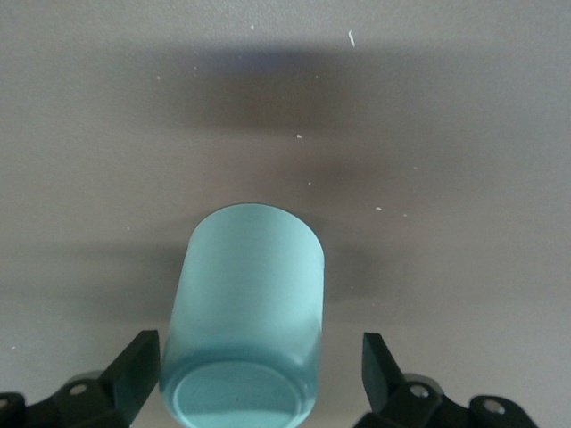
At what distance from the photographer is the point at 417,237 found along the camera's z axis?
0.181 meters

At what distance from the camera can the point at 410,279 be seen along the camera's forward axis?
0.194 meters

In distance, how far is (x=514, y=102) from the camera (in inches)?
5.89

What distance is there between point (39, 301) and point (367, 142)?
204mm

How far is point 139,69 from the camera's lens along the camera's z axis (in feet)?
0.468

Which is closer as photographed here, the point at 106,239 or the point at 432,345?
the point at 106,239

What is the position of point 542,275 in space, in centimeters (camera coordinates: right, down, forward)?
(14.4, 3.4, 19.3)

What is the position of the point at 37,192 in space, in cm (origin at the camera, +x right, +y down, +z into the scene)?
(-12.2, -1.1, 16.8)

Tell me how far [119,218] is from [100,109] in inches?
2.13

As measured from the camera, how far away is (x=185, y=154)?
0.524 feet

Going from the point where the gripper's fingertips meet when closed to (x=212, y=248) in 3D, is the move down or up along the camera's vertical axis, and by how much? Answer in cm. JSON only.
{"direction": "up", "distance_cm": 4.5}

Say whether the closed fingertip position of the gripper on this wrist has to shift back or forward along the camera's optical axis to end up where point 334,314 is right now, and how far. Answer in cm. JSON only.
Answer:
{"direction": "forward", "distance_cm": 4.2}

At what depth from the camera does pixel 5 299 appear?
19.8 centimetres

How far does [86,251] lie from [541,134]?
23.2 centimetres

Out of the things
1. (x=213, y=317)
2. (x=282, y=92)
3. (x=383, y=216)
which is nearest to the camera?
(x=213, y=317)

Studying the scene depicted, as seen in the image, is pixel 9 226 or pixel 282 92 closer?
pixel 282 92

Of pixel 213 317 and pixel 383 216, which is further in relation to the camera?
pixel 383 216

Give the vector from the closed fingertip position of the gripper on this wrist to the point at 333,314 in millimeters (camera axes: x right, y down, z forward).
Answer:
(38, -1, 42)

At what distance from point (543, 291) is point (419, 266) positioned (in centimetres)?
7.8

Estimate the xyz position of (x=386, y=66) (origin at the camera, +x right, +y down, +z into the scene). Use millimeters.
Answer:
(41, -62, 143)

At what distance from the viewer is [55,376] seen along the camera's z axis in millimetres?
229

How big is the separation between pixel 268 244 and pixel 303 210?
0.033 meters

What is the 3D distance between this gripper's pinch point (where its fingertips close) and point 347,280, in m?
0.058

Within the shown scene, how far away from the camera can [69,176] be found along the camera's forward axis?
0.164 meters

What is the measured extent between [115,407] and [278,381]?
54mm

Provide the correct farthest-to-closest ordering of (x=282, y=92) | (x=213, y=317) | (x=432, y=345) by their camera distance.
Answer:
(x=432, y=345) → (x=282, y=92) → (x=213, y=317)

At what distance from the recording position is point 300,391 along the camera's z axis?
0.377ft
